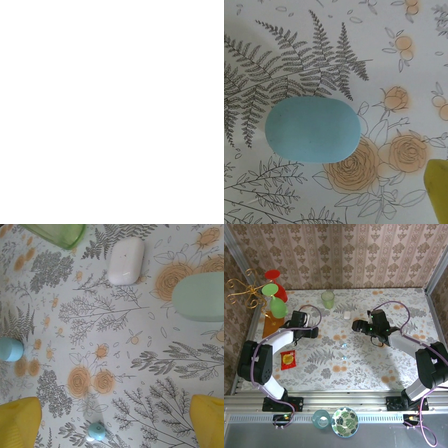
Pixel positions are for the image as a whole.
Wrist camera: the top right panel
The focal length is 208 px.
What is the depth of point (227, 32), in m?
0.163
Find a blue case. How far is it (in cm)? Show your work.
Position in the image: (311, 130)
Edges: (265, 129), (360, 129)
Apparent size = 360 − 265 = 95 px
Actual size ≈ 5.9 cm
Depth = focal length × actual size ÷ apparent size = 208 × 5.9 ÷ 95 = 12.9 cm
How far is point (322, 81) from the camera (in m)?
0.156
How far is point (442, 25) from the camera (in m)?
0.163
